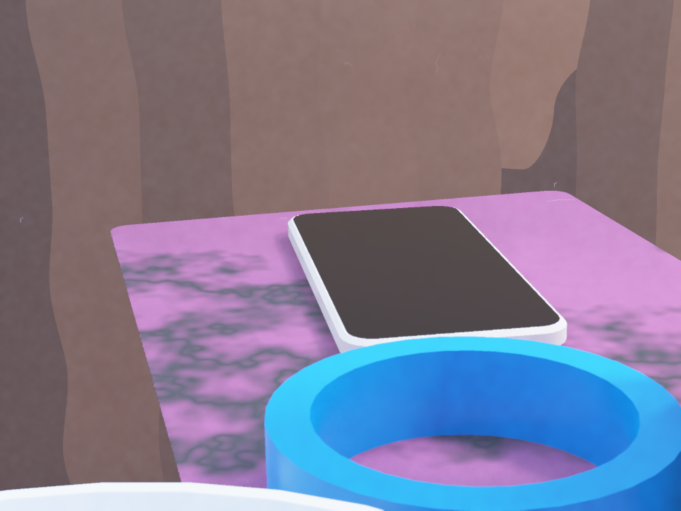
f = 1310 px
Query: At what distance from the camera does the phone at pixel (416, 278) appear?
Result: 17.6 inches
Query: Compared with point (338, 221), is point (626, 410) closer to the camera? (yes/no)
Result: Yes
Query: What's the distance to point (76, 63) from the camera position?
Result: 24.9 inches
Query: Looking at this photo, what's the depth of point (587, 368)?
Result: 12.8 inches
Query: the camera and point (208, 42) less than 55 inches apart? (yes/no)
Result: Yes
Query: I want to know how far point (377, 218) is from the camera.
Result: 20.4 inches
